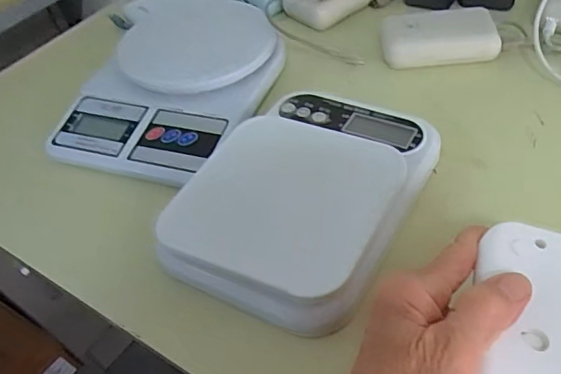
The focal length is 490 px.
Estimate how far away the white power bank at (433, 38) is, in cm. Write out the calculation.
Edge pixels: (380, 43), (498, 32)
True span: about 11.0 cm
Span in pixels = sqrt((498 - 380)^2 + (43 - 32)^2) = 119 px
Distance = focal length * true span / span in pixels = 490 * 11.0 / 119 = 45.3 cm
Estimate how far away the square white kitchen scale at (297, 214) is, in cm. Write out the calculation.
Edge pixels: (352, 100), (236, 307)
True span: about 16.8 cm
Span in pixels = sqrt((352 - 236)^2 + (307 - 100)^2) = 237 px
Distance = focal length * true span / span in pixels = 490 * 16.8 / 237 = 34.7 cm
